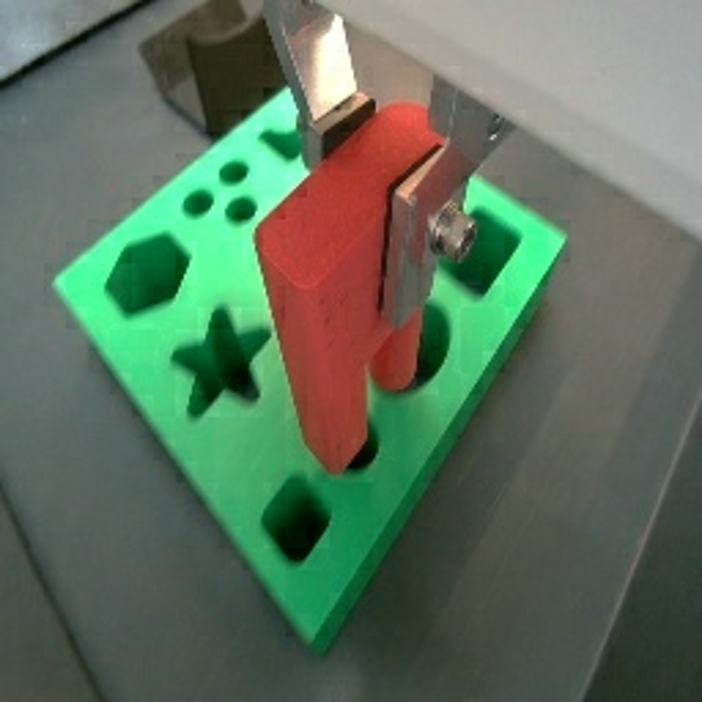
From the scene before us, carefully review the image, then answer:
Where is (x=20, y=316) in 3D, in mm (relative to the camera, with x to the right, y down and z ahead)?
(-242, -21, 320)

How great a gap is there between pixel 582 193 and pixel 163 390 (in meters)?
0.343

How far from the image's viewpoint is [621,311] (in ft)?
0.996

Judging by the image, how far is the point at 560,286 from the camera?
314mm

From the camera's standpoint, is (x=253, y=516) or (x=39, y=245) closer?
(x=253, y=516)

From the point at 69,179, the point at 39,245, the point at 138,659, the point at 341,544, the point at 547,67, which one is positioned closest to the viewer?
the point at 547,67

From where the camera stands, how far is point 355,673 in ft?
0.700

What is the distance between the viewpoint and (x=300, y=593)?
0.184 meters

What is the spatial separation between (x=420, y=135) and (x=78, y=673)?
9.51 inches

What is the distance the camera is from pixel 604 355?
0.288 m

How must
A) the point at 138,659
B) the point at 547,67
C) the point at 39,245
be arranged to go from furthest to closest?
1. the point at 39,245
2. the point at 138,659
3. the point at 547,67

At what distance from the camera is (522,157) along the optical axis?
1.239 ft

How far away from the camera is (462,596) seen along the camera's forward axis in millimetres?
227

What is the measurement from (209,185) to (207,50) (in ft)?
0.399

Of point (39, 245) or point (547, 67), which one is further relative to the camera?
point (39, 245)

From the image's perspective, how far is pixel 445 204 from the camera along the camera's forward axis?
11.7cm

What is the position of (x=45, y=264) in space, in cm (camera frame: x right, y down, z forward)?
(-23.9, -5.4, 34.2)

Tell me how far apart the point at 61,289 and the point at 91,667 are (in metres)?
0.164

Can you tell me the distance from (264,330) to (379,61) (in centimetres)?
31.3

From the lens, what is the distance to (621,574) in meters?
0.229

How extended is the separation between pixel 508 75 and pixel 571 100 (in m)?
0.010

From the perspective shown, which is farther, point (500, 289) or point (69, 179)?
point (69, 179)

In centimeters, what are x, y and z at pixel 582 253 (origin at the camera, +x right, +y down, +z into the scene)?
(18.4, -5.8, 32.7)
